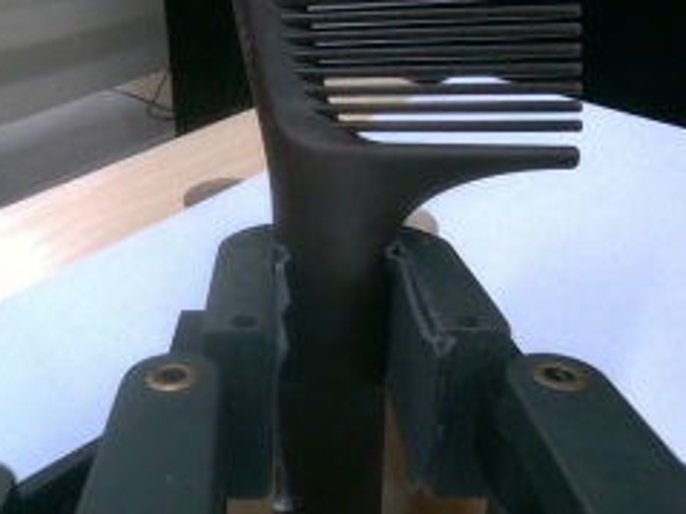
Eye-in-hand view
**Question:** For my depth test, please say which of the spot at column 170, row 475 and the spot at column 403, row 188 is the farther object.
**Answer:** spot at column 403, row 188

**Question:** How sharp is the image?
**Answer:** Slightly soft and low resolution

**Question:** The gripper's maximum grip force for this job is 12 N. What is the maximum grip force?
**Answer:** The maximum grip force is 12 N.

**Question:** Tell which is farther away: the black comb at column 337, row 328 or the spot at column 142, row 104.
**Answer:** spot at column 142, row 104

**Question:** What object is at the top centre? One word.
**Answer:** Comb

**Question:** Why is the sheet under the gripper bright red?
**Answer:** It isn't red; it's white.

